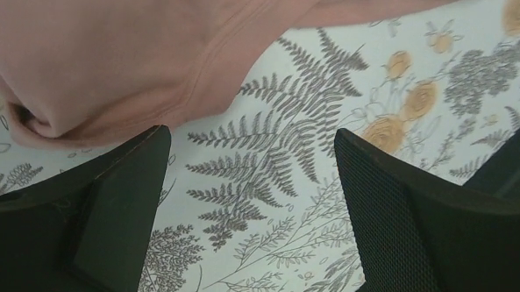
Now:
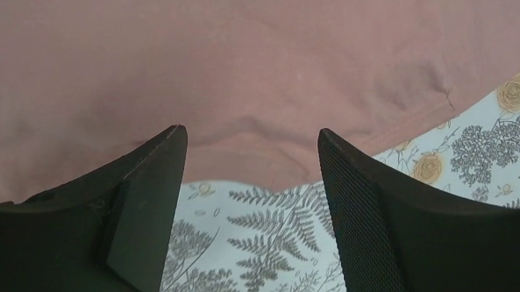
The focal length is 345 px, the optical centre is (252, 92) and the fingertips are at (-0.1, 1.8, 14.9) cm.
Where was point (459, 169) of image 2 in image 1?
[452, 100]
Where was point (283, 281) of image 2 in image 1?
[254, 230]
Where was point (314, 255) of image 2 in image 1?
[290, 201]
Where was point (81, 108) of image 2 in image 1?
out of view
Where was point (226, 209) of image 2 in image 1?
[184, 155]
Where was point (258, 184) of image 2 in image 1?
[223, 120]
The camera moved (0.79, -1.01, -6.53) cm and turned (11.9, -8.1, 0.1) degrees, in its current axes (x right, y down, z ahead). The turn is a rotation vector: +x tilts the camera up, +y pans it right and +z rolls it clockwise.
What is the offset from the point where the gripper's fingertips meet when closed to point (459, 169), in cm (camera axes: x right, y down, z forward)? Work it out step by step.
Same point in image 1: (452, 100)
Lens distortion: small
With the camera's turn undone = (452, 100) rotated by (-11.9, 8.1, -0.1) degrees = (531, 177)
Disparity in x = 531 − 459 = 72 px
Pixels from centre = 531 − 252 = 279 px
Depth = (focal length × move right − pixels from centre × move ahead) / disparity = (345 × 0.79 − 279 × (-6.53)) / 72 = (272.55 − (-1821.87)) / 72 = 2094.42 / 72 = 29.1 cm
Right of the camera ≈ 17.8 cm
Down from the camera ≈ 6.6 cm
From the fingertips = (right, down, depth) − fingertips = (17.8, 6.6, 29.1) − (-0.1, 1.8, 14.9) = (17.9, 4.8, 14.2) cm
Between the fingers? no
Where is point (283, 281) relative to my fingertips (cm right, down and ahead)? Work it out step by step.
Same point in image 1: (254, 230)
Lens distortion: small
With the camera's turn undone = (254, 230) rotated by (-11.9, 8.1, -0.1) degrees = (307, 324)
Disparity in y = 324 − 281 = 43 px
Pixels from centre = 324 − 92 = 232 px
Depth = (focal length × move down − pixels from centre × move ahead) / disparity = (345 × (-1.01) − 232 × (-6.53)) / 43 = (-348.45 − (-1514.96)) / 43 = 1166.51 / 43 = 27.1 cm
Right of the camera = (x − centre x) × depth / focal length = (283 − 252) × 27.1 / 345 = 2.4 cm
Down from the camera = (y − centre y) × depth / focal length = (281 − 92) × 27.1 / 345 = 14.8 cm
From the fingertips = (right, down, depth) − fingertips = (2.4, 14.8, 27.1) − (-0.1, 1.8, 14.9) = (2.5, 13.0, 12.2) cm
Between the fingers? no
